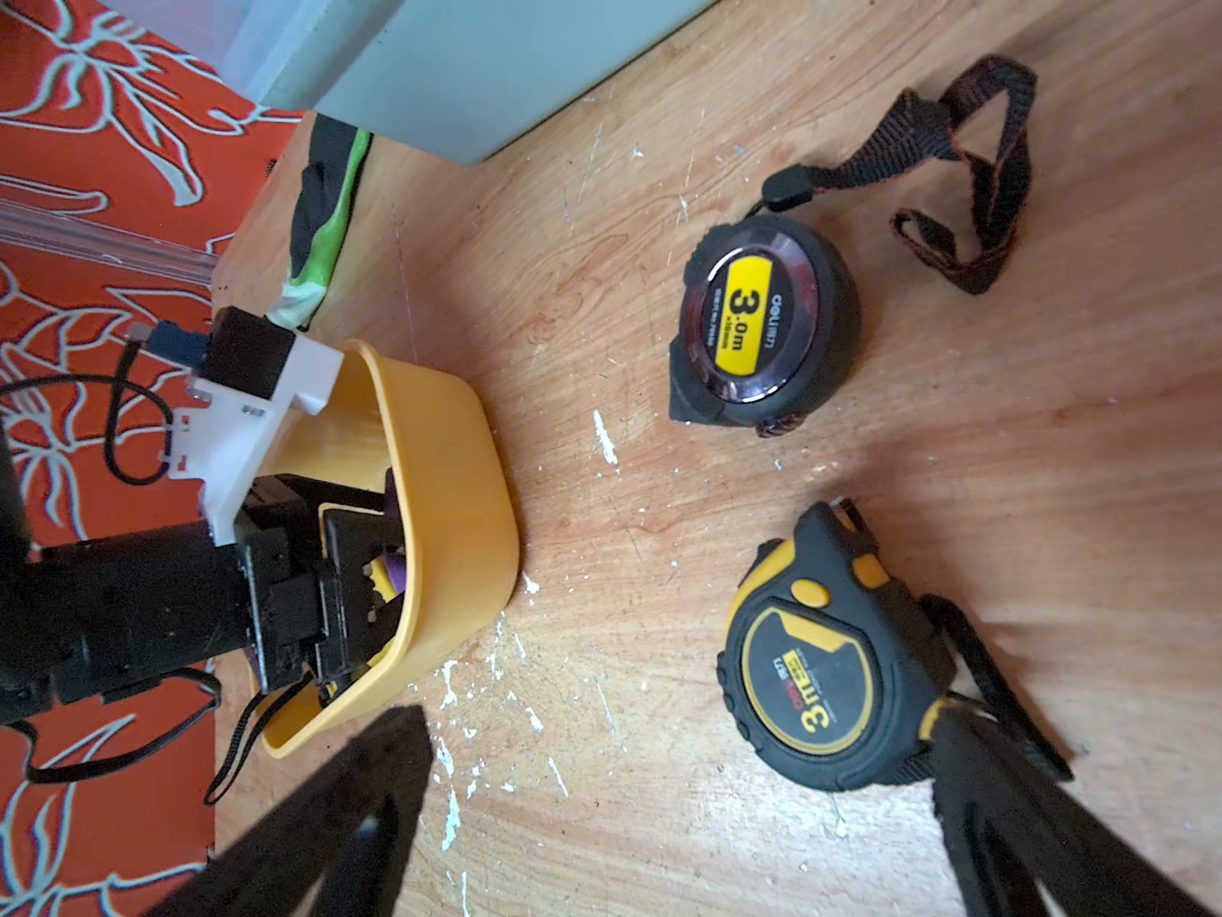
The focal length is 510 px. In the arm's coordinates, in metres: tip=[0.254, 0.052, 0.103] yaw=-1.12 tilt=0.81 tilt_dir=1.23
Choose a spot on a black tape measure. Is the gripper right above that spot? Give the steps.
Black tape measure: pixel (837, 666)
Spot straight below the gripper: (815, 661)
Error right in the image ~ 0.006 m
Error up in the image ~ 0.001 m
Image right, in the arm's axes = (cos(yaw), sin(yaw)) = (cos(-1.12), sin(-1.12)) = (0.436, -0.900)
Image up, in the arm's axes = (-sin(yaw), cos(yaw)) = (0.900, 0.436)
Move = error right * image right + error up * image up = 0.006 * (0.436, -0.900) + 0.001 * (0.900, 0.436) = (0.004, -0.005) m
Goal = tip + move = (0.254, 0.052) + (0.004, -0.005) = (0.258, 0.047) m
Distance to move = sqrt(0.004**2 + (-0.005)**2) = 0.006 m
Lined up (within 0.02 m)? 0.006 < 0.02, so yes
